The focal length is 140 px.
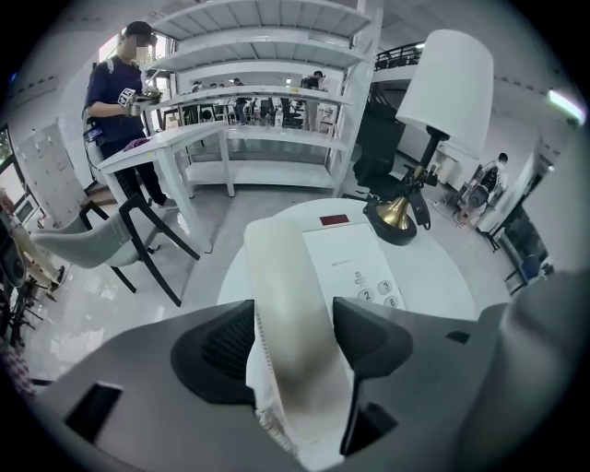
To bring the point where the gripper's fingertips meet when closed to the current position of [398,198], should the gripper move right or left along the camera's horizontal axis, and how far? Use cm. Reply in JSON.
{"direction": "right", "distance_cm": 20.5}

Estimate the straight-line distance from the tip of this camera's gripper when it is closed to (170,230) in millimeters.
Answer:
814

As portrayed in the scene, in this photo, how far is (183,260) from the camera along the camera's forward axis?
0.872 meters

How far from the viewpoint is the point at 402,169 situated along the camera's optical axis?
2713mm

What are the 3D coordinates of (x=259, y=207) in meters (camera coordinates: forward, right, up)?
(1.334, -0.333, 0.248)

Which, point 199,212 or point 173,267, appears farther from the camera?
point 199,212

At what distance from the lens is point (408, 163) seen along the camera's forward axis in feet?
10.878

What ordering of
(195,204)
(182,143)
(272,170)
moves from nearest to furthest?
1. (182,143)
2. (195,204)
3. (272,170)

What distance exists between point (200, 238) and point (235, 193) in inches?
31.58

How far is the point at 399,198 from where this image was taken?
239mm

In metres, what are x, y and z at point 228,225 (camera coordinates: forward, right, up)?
(1.144, -0.566, 0.067)

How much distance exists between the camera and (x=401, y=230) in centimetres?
25.0

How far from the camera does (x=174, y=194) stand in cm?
56.8

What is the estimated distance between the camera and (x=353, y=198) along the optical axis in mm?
1475

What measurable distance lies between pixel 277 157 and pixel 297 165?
31.0 centimetres

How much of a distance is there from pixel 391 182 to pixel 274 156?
146.8 centimetres

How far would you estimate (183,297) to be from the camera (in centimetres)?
71.0

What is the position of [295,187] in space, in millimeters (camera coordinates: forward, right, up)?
(1650, 23, 555)

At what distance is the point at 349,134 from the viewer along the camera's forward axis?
1.186 m

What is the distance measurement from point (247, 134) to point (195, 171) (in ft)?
2.943

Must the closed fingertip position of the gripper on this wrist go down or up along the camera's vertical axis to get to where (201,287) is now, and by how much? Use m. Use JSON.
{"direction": "down", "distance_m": 0.296}

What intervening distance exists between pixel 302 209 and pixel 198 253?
98.5cm

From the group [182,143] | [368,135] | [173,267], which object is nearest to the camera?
[182,143]

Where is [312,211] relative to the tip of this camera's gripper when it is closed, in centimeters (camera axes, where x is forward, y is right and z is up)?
(18.5, 3.4, 10.0)

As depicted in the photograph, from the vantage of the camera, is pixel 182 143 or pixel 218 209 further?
pixel 218 209

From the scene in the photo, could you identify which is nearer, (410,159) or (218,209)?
(218,209)

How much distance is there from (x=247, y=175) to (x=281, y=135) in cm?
58.8
